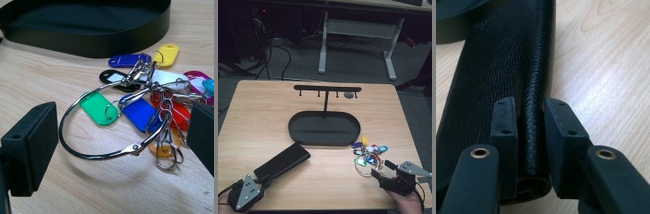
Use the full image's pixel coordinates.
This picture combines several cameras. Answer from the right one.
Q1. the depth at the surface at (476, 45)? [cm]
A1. 19.5cm

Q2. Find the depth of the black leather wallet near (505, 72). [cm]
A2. 15.7cm

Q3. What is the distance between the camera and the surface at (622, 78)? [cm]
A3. 18.3cm

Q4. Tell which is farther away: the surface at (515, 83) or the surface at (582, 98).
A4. The surface at (582, 98)

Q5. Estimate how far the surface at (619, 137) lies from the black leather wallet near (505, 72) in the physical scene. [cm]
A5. 8.4cm

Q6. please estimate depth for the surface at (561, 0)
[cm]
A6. 26.8cm

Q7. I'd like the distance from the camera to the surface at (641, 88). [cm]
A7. 17.5cm

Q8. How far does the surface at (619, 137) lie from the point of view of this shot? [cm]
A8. 15.4cm

